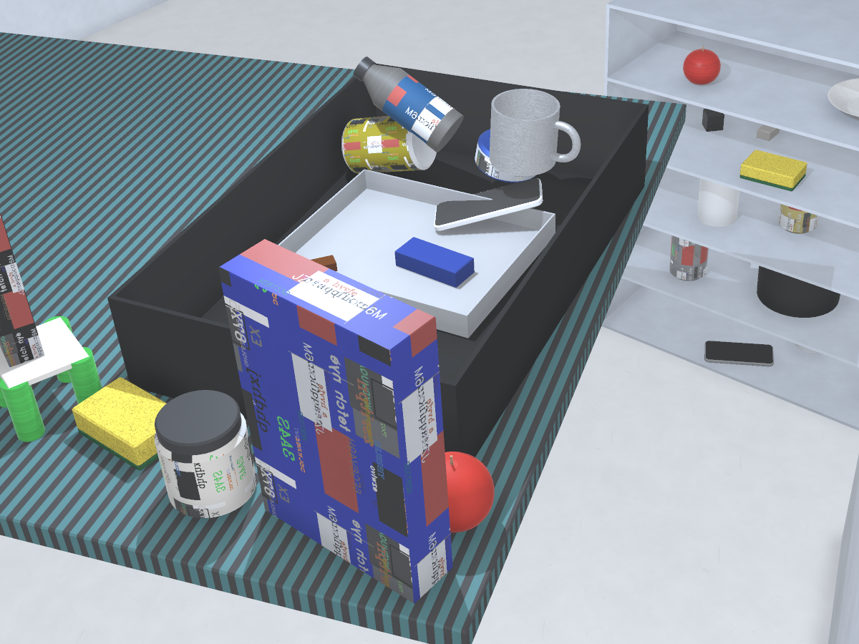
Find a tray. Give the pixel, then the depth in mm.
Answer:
(406, 214), 1614 mm

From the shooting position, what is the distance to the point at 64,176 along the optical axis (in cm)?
176.2

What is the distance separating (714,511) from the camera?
2296mm

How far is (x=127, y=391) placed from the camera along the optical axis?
4.290 ft

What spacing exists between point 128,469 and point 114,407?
6.9cm

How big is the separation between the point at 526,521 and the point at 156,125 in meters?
0.991

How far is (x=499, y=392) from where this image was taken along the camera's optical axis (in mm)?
1272

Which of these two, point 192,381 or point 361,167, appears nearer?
point 192,381

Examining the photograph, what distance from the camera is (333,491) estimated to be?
3.588 feet

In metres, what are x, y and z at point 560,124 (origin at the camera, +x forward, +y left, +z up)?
(1.489, -0.158, 0.238)

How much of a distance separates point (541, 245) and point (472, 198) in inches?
4.82

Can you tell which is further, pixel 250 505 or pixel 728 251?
pixel 728 251

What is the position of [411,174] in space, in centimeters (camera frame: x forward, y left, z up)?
(170.3, 2.4, 20.3)

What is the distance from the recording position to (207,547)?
1167mm

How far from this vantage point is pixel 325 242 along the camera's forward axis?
1572 millimetres

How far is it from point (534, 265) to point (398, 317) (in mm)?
368

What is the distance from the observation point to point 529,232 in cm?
156.2

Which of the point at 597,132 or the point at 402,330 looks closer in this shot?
the point at 402,330

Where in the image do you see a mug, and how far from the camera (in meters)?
[527, 137], 1.489 meters
